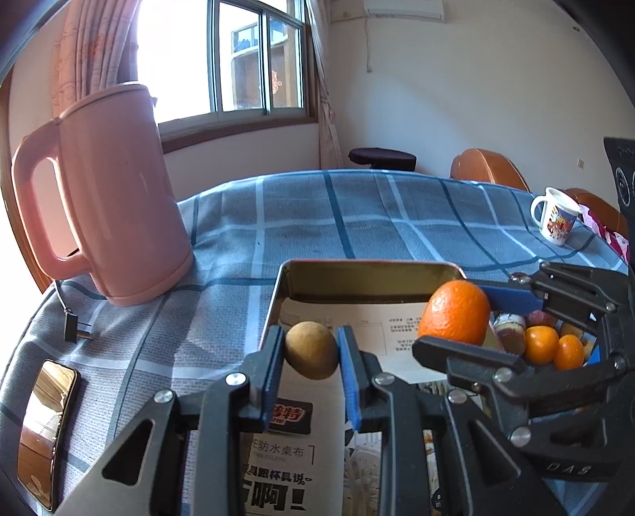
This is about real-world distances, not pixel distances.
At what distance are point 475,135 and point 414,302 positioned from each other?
2460 millimetres

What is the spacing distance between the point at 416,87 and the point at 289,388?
2571mm

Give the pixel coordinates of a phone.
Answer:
(46, 429)

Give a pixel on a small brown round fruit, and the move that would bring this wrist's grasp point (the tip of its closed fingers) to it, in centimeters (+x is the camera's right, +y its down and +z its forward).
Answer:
(312,349), offset (0.1, -0.1, -2.9)

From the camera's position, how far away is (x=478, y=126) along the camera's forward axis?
1583 millimetres

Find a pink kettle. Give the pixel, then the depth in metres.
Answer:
[115, 195], 0.169 metres

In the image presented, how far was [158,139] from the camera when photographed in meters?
0.20

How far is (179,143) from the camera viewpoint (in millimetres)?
872

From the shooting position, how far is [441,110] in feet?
5.50

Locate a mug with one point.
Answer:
(556,216)

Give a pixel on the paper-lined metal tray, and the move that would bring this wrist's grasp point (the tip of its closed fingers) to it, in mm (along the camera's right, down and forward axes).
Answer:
(373, 274), offset (52, -33, 63)

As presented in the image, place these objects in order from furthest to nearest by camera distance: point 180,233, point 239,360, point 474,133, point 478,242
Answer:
point 474,133 > point 478,242 > point 180,233 > point 239,360

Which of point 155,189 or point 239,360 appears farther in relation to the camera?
point 155,189

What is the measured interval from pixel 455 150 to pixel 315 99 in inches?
56.17

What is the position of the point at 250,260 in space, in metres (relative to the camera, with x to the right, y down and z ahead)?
(-0.067, -0.013, 0.264)

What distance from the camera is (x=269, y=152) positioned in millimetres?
1522

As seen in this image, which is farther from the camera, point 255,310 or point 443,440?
point 255,310

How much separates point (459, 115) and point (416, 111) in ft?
1.41

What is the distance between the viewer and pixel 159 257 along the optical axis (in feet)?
0.74

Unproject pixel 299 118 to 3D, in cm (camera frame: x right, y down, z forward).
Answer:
(-9.1, -126.5, 171.8)

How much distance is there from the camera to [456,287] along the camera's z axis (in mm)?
104

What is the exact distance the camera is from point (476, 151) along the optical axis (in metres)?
1.15
